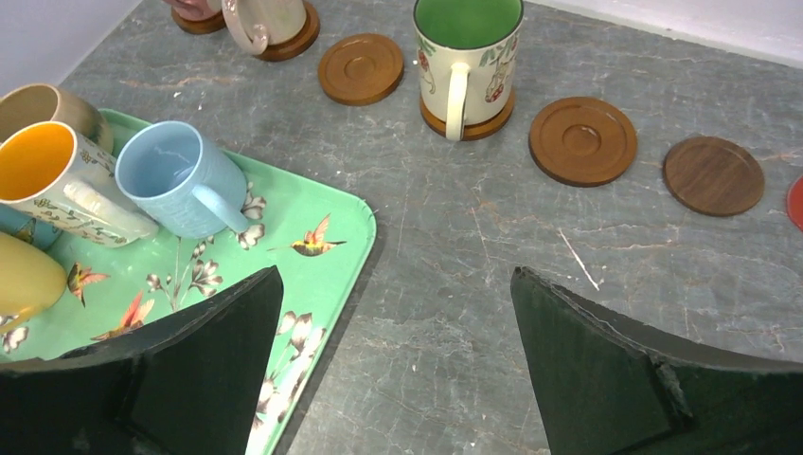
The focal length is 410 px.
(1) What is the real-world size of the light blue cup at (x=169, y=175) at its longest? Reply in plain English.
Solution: Somewhere around 5.7 inches.
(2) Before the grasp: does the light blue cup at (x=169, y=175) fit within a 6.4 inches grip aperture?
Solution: Yes.
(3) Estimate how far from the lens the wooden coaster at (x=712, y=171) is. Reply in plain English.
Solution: 16.0 inches.
